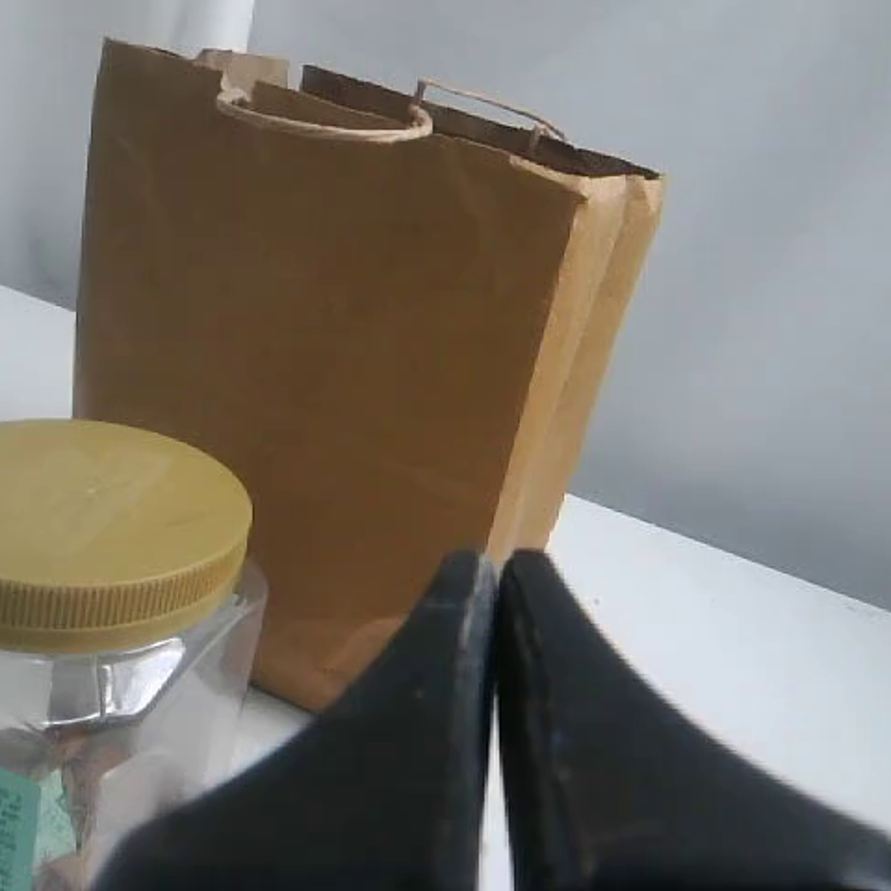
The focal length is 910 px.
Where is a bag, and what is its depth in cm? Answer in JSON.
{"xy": [336, 351], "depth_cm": 36.9}
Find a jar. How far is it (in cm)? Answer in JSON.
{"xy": [60, 613], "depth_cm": 21.8}
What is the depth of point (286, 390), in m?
0.380
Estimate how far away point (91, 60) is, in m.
0.836
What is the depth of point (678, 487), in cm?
79.6
